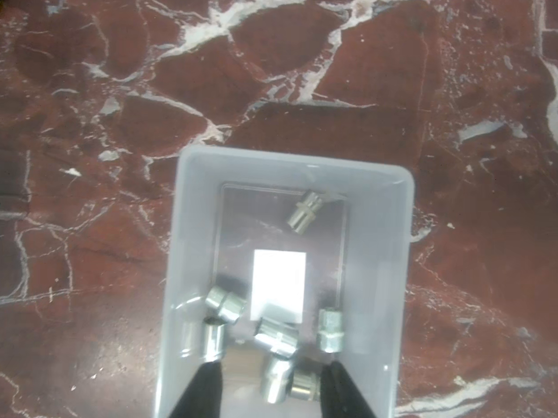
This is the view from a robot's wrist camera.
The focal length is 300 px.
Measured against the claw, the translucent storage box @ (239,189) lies left.
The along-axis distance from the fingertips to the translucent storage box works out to 129 mm.
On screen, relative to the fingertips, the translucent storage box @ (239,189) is higher.
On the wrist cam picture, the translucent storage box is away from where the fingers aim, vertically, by 3 mm up.
